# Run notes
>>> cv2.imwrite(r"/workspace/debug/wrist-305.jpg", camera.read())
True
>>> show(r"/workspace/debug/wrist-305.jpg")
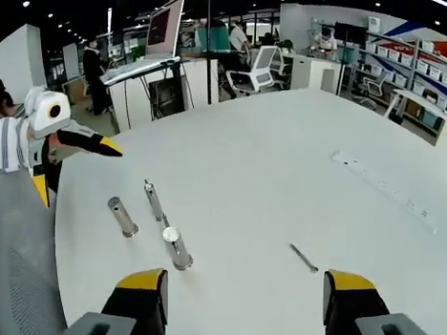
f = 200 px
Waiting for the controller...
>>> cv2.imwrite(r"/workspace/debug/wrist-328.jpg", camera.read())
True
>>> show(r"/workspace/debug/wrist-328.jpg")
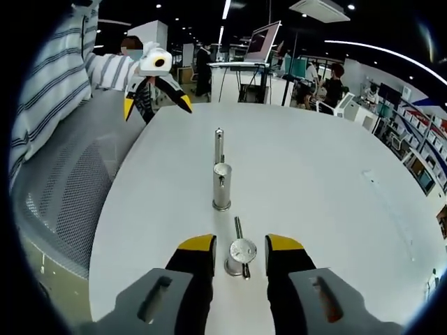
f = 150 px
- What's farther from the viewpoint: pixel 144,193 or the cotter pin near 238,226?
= pixel 144,193
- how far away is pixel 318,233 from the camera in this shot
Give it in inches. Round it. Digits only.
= 7
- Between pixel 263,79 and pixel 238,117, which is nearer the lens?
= pixel 238,117
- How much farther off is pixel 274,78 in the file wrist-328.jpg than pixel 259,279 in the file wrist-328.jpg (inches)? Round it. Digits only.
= 60
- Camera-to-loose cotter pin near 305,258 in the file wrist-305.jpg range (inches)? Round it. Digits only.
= 9
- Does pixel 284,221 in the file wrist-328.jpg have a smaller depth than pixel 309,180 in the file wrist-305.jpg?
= yes
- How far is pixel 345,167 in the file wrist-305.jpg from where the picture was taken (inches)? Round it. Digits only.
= 15
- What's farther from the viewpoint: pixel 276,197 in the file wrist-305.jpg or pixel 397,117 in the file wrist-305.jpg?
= pixel 397,117 in the file wrist-305.jpg
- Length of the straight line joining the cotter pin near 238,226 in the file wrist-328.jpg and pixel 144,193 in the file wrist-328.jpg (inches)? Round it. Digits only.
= 6
